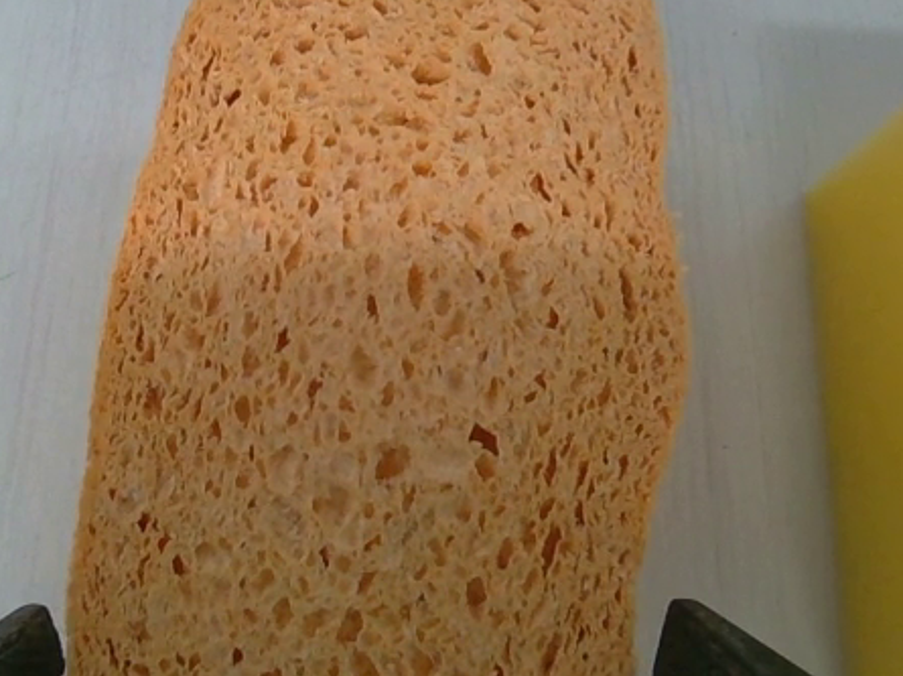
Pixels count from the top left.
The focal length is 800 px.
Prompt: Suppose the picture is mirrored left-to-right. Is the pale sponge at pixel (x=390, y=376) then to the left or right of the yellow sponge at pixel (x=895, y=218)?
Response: Right

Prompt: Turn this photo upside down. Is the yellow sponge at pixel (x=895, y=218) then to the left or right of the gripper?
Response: Left

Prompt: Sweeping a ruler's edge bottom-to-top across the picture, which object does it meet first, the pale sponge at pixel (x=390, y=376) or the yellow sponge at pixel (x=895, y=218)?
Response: The pale sponge

